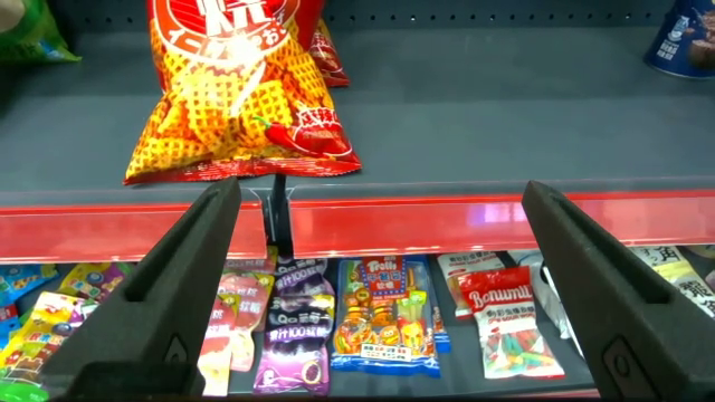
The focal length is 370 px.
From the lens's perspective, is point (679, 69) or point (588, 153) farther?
point (679, 69)

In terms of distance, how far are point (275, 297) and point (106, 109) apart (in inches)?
13.24

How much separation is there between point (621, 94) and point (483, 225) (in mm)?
194

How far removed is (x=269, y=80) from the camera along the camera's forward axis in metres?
0.20

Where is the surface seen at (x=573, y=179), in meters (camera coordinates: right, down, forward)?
(0.129, -0.018, 0.223)

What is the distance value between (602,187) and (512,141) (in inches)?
2.41

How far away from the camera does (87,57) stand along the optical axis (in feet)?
1.13

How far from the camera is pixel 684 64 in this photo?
1.044 feet

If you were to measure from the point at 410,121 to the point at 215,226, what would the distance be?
0.20 m

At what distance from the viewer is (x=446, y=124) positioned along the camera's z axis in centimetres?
26.6

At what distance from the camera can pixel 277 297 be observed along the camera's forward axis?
0.54m

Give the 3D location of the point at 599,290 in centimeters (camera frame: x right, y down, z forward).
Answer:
(5.6, 1.9, 8.6)

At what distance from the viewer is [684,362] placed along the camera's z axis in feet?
0.21

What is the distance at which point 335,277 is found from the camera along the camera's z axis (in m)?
0.55

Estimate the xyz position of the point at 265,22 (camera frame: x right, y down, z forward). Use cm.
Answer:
(-5.0, -10.0, 19.7)

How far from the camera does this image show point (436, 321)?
517 mm

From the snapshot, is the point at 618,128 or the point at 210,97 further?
the point at 618,128

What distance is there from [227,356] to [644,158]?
0.49 meters

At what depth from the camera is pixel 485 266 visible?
56.2 cm

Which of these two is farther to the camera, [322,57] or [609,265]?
[322,57]

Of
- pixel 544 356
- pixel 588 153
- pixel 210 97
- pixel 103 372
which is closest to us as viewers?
pixel 103 372

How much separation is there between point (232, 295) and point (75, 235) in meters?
0.32

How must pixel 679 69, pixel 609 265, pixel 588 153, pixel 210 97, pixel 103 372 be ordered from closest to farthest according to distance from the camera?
pixel 103 372
pixel 609 265
pixel 210 97
pixel 588 153
pixel 679 69
